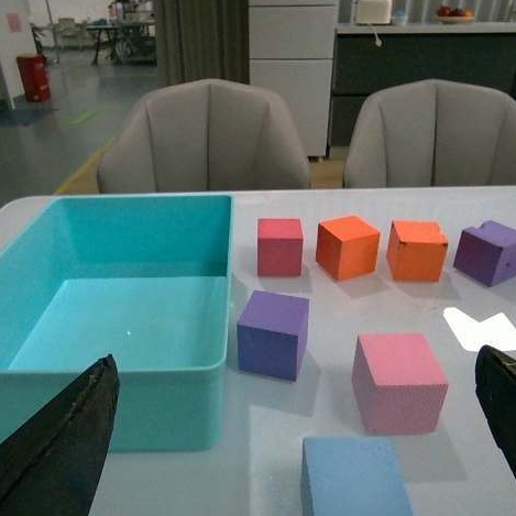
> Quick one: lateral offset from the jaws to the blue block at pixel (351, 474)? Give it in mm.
right: 59
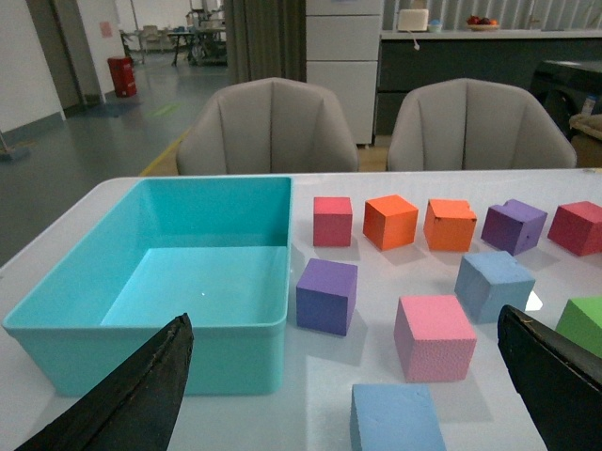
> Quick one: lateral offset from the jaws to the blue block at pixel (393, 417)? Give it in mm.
right: 60
